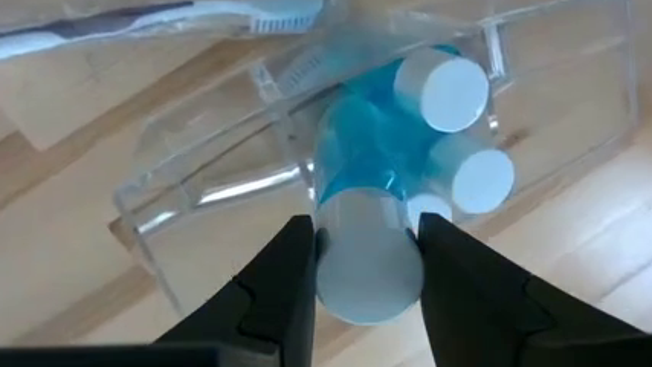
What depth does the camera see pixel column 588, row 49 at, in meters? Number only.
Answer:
0.260
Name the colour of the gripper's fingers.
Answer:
The gripper's fingers are black.
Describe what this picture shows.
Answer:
A black gripper holds a white-capped bottle of blue liquid above a clear plastic container with more white-capped items, on a wood-patterned surface with a packaged toothbrush nearby.
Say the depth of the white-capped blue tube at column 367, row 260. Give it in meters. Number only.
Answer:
0.096
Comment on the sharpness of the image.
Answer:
Somewhat blurry and soft.
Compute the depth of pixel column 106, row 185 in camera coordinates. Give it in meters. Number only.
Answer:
0.230
